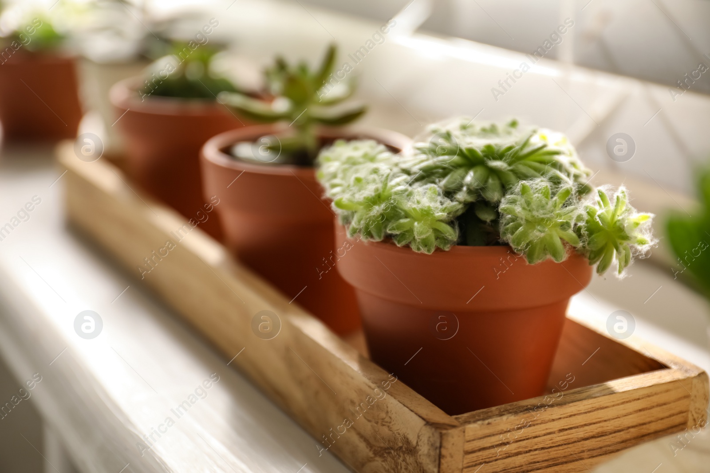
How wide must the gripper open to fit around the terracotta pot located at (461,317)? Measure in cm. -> 8.3 centimetres wide.
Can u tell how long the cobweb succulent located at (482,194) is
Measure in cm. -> It comes to about 11.7 centimetres.
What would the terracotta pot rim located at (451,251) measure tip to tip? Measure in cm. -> around 8.1 centimetres
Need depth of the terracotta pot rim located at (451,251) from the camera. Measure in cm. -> The terracotta pot rim located at (451,251) sits about 36.2 centimetres away.
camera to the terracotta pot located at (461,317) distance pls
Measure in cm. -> 37.5 centimetres from the camera.
